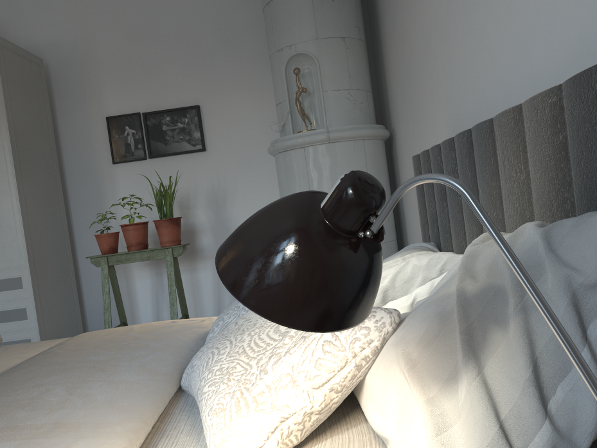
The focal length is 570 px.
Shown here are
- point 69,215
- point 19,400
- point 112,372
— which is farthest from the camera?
point 69,215

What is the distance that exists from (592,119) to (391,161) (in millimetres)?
3100

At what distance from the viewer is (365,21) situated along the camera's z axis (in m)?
4.06

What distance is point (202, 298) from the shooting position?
4.16 meters

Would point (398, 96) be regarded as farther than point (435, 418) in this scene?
Yes

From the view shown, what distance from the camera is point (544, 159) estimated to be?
97 cm

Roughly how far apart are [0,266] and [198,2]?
7.33ft

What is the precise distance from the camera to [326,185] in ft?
10.9

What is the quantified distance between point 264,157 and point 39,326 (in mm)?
1846

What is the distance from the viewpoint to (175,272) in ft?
12.3

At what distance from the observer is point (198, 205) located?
4.13m

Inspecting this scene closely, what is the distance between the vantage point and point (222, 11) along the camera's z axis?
4.09 metres

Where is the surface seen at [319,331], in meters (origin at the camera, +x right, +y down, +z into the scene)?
(0.02, 0.09, 0.48)

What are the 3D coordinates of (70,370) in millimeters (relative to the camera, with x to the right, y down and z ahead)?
(-512, 329, 1272)

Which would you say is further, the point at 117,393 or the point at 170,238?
the point at 170,238

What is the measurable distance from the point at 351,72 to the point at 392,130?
480mm

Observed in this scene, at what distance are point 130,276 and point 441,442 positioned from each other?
3773 millimetres

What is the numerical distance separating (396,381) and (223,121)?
3.52m

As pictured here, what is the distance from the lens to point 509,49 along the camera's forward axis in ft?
4.94

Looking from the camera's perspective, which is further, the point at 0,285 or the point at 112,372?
the point at 0,285

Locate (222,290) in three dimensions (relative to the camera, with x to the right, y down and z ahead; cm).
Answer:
(-55, 48, 415)

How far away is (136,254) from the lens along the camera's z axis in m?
3.65

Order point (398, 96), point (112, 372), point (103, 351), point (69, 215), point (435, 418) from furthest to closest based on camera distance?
point (69, 215) > point (398, 96) > point (103, 351) > point (112, 372) > point (435, 418)
